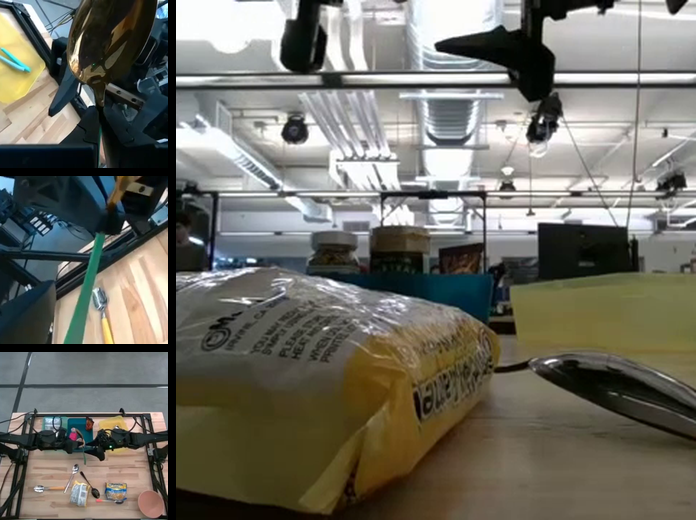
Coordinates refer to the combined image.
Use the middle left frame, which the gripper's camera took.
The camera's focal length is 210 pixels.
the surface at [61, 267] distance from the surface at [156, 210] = 16 inches.
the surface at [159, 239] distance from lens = 21 inches.
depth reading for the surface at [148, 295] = 18 inches.
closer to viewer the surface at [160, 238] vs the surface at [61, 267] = The surface at [160, 238].
